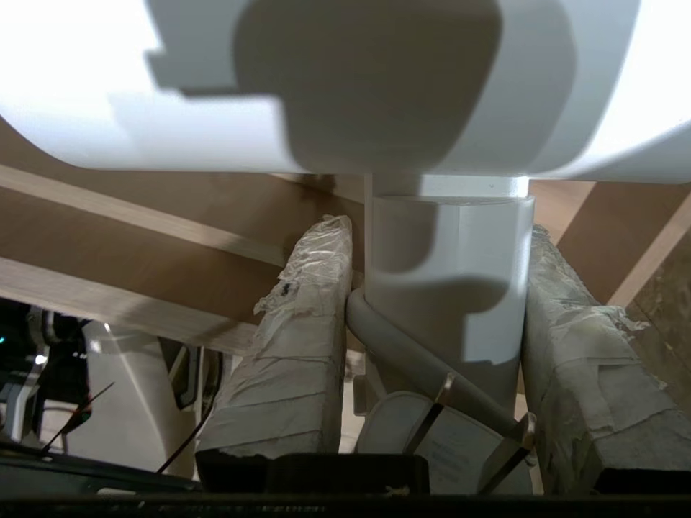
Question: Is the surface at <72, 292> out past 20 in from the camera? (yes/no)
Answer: No.

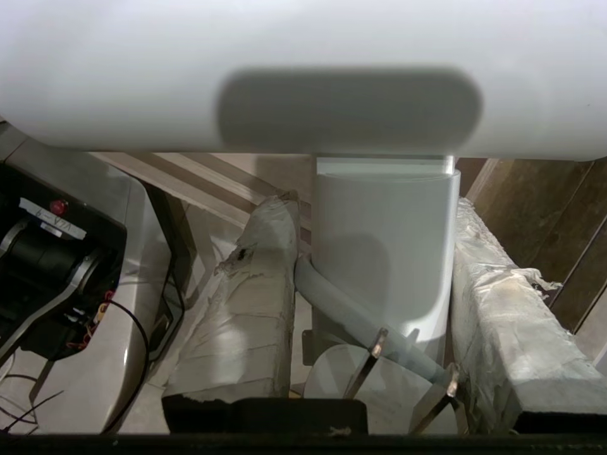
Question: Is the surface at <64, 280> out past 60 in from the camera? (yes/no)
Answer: No.

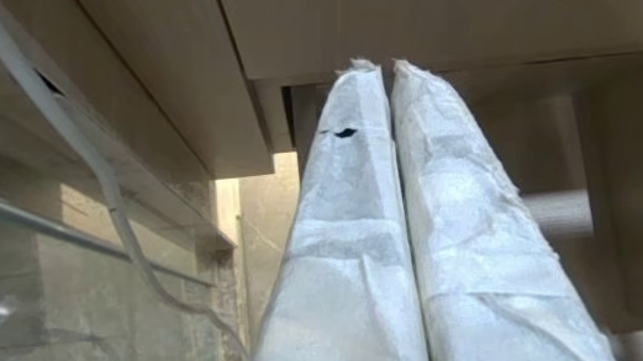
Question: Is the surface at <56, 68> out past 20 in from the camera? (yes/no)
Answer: No.

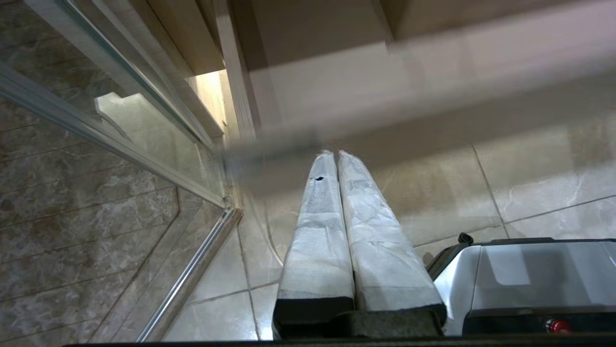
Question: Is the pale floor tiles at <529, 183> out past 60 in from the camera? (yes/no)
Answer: No.

